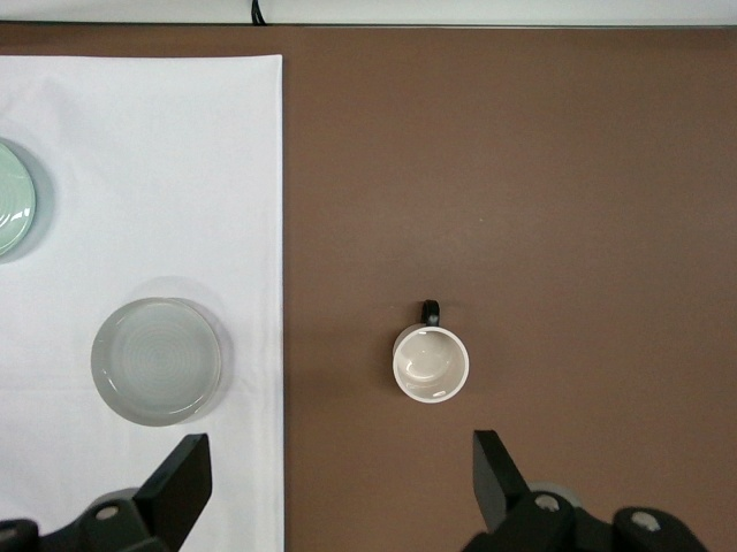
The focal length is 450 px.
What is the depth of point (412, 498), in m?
0.641
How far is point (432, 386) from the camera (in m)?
0.614
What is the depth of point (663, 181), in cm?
62.7
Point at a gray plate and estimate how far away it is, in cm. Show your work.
Position in the image: (157, 359)
Endpoints: (91, 362), (221, 362)
Apparent span = 221 − 91 = 130 px
Physical span ≈ 18.3 cm
Depth = focal length × physical span ÷ apparent span = 450 × 18.3 ÷ 130 = 63.3 cm
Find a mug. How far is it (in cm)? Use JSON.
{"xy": [431, 362], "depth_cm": 63.4}
